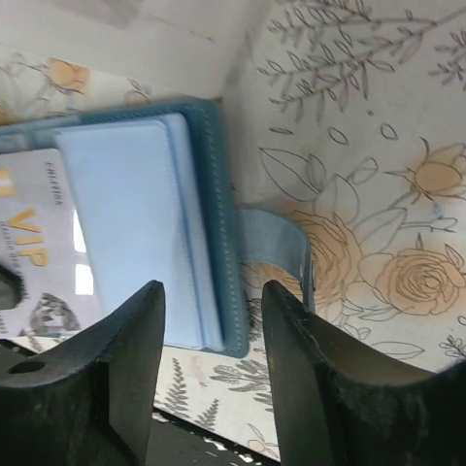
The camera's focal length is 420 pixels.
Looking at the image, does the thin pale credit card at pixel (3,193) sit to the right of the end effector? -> nope
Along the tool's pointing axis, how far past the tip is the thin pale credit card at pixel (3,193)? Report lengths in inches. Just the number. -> 1.7
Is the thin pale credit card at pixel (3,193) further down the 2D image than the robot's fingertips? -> nope
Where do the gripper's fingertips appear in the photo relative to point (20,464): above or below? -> above
